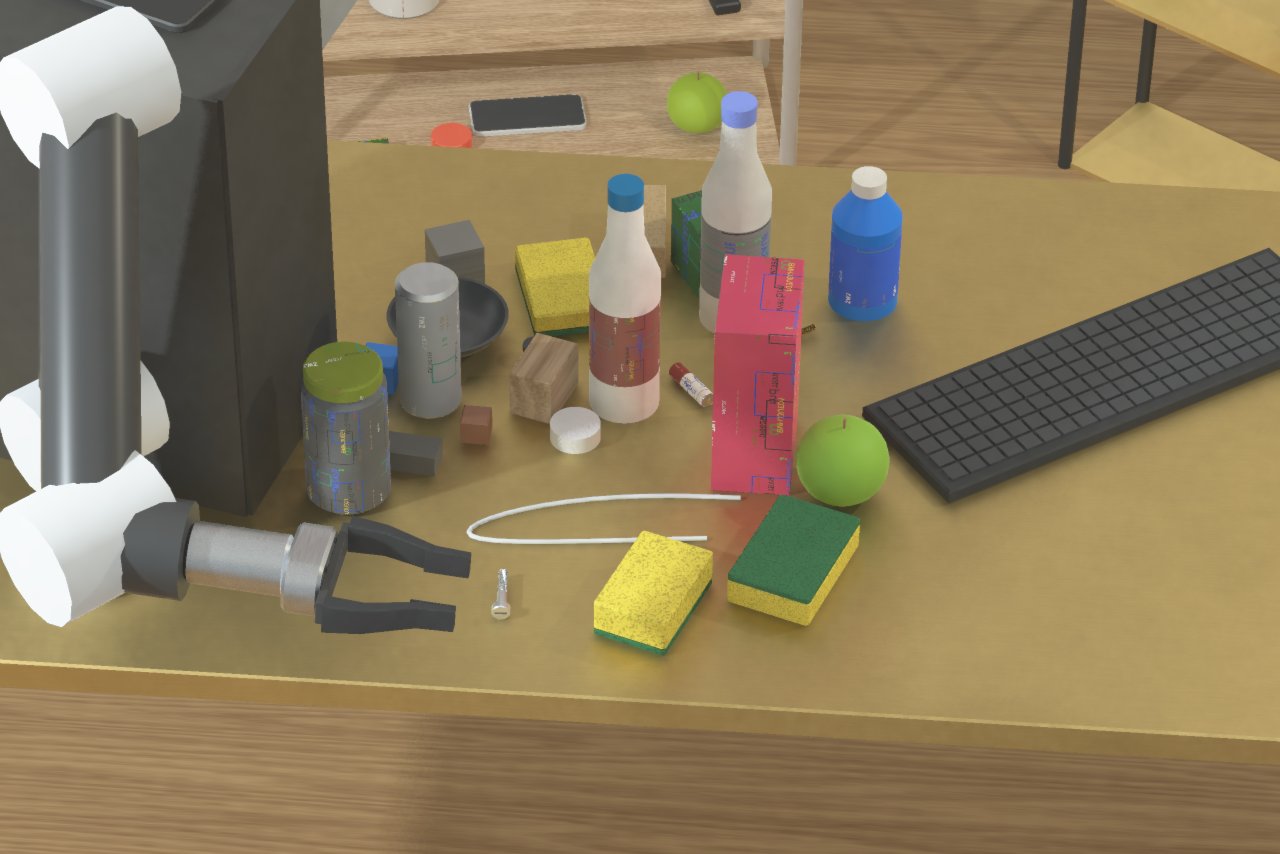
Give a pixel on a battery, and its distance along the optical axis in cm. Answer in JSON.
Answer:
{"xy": [691, 384], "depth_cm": 350.3}

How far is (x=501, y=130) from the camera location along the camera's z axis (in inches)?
198.75

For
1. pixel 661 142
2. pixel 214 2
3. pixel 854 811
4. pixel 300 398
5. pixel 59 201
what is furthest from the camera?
pixel 661 142

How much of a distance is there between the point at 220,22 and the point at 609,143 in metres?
1.87

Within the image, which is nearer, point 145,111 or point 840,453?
point 145,111

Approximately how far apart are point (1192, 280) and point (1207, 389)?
0.15 m

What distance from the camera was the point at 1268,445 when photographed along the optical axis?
11.377ft

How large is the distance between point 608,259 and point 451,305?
13.8cm

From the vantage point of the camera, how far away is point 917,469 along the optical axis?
3.43m

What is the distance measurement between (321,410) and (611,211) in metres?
0.29

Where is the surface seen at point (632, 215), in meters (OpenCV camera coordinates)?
(-0.006, -0.173, 3.360)

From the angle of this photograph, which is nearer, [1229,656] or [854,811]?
[1229,656]

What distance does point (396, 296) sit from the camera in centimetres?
341.6

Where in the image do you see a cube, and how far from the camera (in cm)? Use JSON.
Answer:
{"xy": [456, 249], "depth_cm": 359.6}

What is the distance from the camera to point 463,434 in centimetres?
345.4

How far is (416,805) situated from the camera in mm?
4197

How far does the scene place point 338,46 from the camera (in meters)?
4.80

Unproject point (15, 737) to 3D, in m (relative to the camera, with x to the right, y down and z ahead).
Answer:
(-0.650, 0.323, 4.267)

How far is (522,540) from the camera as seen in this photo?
11.035ft
